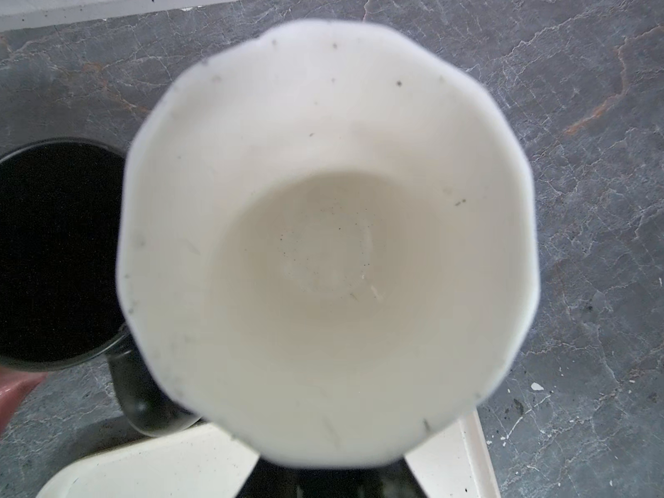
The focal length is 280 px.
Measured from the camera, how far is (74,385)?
18.4 centimetres

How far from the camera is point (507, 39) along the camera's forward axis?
24.5 centimetres

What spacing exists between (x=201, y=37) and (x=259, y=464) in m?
0.28

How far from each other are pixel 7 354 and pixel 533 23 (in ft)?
1.34

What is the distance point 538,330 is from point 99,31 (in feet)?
1.34

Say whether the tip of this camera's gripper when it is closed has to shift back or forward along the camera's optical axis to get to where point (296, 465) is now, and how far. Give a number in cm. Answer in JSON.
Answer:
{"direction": "back", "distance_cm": 3.6}

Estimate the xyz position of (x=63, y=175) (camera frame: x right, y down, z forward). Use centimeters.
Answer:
(-11.6, -3.0, 11.9)

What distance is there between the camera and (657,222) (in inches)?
9.07

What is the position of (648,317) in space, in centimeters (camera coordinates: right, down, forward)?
(24.7, 5.0, 21.8)

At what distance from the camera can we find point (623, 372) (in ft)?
0.69

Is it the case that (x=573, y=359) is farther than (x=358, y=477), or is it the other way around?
(x=573, y=359)

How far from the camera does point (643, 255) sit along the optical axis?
225mm

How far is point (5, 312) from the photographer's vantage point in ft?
0.36

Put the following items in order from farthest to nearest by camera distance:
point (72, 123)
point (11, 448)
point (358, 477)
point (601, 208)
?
1. point (601, 208)
2. point (72, 123)
3. point (11, 448)
4. point (358, 477)

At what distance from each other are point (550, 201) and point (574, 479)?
7.39 inches

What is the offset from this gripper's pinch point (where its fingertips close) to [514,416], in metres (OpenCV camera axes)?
(0.129, 0.063, 0.105)

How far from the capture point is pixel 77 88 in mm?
211

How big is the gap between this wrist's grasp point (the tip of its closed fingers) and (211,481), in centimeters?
14.2

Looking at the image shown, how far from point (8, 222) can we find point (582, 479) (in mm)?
356

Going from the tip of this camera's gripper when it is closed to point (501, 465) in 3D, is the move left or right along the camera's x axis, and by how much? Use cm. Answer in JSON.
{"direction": "right", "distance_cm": 11.6}

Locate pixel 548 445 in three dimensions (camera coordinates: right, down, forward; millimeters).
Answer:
(151, 128, 200)

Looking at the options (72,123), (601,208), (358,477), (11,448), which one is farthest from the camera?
(601,208)

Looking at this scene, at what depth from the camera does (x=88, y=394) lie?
0.18m

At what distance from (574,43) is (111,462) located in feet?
1.56

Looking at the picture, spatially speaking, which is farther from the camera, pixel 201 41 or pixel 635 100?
pixel 635 100

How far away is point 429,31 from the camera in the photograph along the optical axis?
0.789 ft
